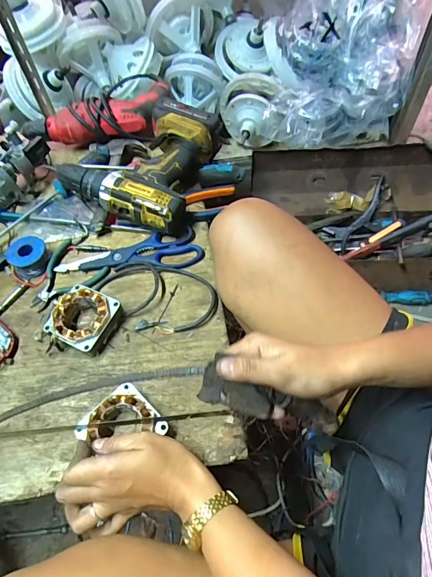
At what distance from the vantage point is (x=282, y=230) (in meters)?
0.448

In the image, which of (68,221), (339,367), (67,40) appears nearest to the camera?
(339,367)

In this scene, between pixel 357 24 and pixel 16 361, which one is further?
pixel 357 24

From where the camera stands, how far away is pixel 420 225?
77.1cm

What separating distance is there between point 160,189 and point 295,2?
0.683 m

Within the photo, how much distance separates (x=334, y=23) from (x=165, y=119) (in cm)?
46.9

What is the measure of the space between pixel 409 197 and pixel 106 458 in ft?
2.883

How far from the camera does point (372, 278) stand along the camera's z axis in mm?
816

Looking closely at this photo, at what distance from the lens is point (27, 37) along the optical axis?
0.766 meters

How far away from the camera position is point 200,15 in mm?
827

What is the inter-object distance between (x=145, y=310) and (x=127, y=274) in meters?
0.069

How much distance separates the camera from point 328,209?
0.864 meters

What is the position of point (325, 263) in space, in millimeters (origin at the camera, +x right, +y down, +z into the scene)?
(129, -29, 445)

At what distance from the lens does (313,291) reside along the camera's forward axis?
436 mm

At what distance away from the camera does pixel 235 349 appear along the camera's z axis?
1.090ft

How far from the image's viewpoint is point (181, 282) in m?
0.528

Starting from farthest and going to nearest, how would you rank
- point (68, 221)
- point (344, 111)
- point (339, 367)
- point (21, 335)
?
point (344, 111) → point (68, 221) → point (21, 335) → point (339, 367)

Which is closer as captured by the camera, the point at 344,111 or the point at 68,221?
the point at 68,221

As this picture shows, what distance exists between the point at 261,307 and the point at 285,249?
2.97 inches

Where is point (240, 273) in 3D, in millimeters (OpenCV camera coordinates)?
(30, -18, 457)

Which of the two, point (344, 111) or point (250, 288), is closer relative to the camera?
point (250, 288)

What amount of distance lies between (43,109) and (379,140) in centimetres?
72.5

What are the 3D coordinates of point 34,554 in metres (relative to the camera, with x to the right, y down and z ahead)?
(-0.310, 0.452, 0.641)
